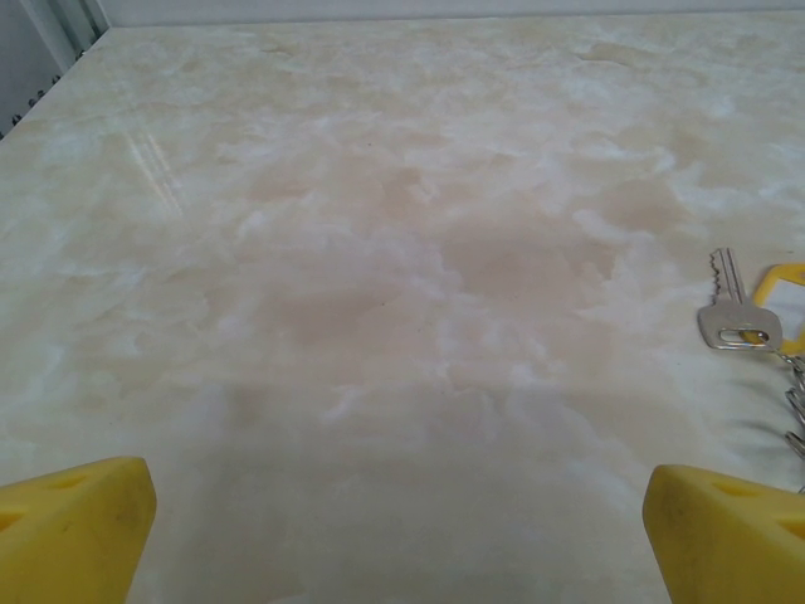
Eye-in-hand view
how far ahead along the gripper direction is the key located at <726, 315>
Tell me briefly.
Roughly 9.5 centimeters ahead of the tips.

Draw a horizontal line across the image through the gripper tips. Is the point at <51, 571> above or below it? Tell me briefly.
The point at <51, 571> appears below the gripper tips in the image.

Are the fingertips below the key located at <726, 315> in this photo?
Yes.

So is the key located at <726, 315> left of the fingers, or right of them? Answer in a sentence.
Pretty sure it's right.

